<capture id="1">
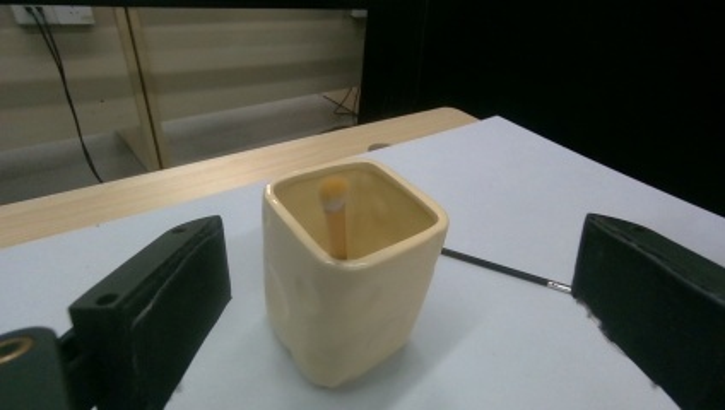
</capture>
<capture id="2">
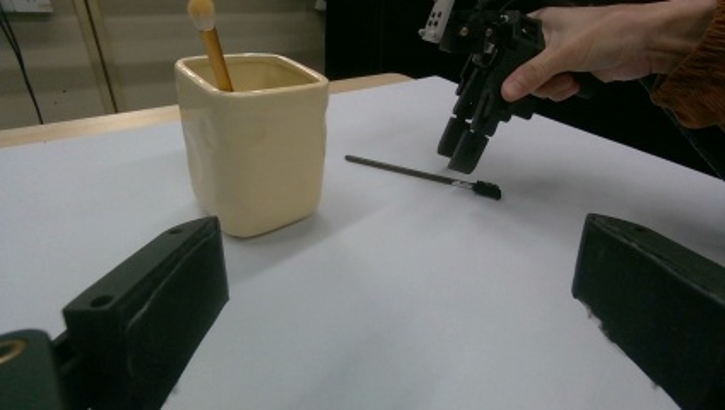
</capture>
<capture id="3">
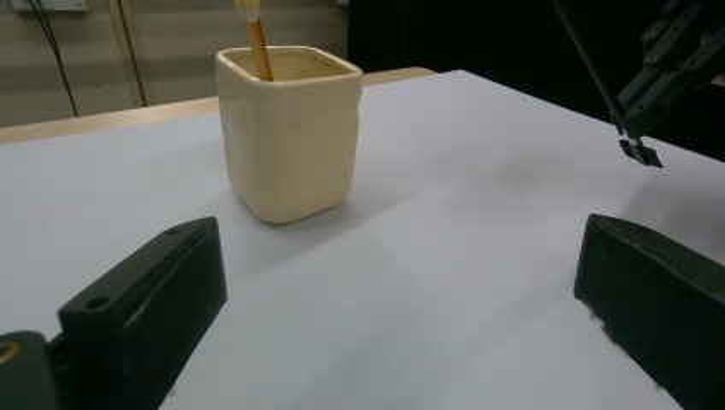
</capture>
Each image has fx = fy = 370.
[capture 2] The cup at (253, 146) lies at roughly 8.8 in from the camera.
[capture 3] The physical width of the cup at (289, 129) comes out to 3.7 in.
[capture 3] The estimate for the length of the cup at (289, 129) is 5.3 in.
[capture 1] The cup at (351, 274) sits 6.4 in from the camera.
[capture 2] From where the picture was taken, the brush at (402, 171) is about 15.0 in away.
